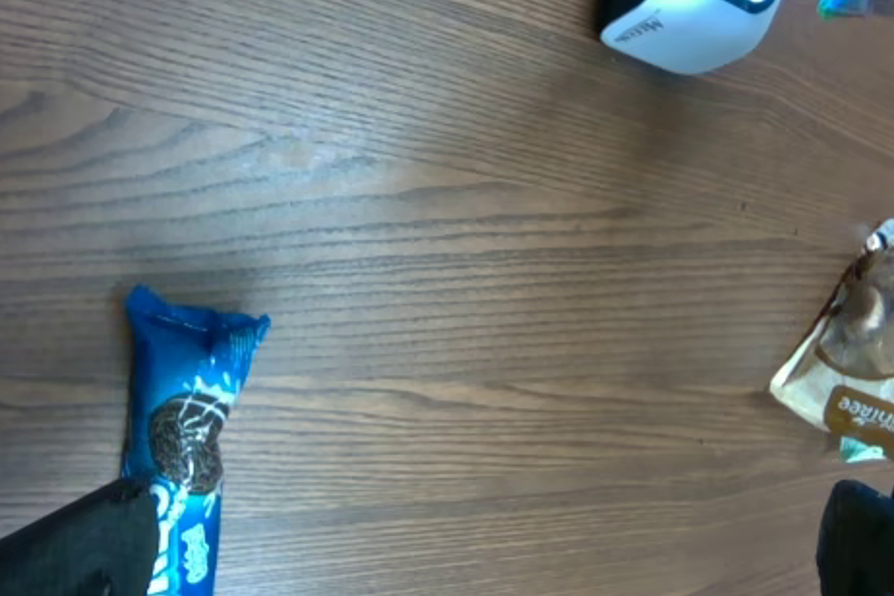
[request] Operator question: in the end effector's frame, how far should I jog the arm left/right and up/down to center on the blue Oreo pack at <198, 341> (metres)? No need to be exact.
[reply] left by 0.12 m, down by 0.07 m
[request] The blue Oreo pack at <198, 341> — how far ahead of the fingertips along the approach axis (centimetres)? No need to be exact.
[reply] 16 cm
